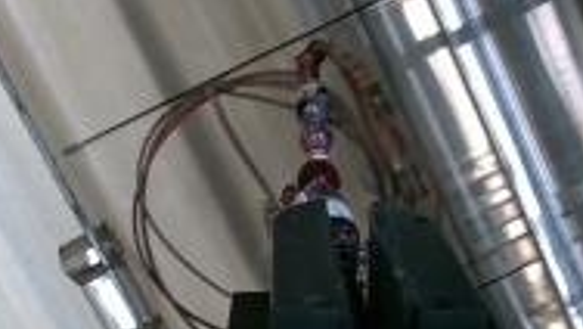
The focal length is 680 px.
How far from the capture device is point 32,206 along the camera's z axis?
0.229m

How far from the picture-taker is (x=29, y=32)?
227 millimetres

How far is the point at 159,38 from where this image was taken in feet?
0.764

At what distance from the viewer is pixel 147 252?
0.236 m

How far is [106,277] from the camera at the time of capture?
5.91 inches

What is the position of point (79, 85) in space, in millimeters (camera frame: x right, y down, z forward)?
(-72, -26, 230)

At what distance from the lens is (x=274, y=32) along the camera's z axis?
0.238 meters

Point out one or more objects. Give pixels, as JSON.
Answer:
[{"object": "beaded wire bracelet", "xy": [252, 175]}]

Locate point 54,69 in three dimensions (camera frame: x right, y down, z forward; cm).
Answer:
(-8.0, -3.1, 22.9)

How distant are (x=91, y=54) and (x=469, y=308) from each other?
18.4cm

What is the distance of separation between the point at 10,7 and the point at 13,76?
22mm

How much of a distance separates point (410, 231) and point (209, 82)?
5.84 inches

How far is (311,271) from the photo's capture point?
88 millimetres

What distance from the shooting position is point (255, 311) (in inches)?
3.70

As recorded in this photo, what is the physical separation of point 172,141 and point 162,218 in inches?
1.08
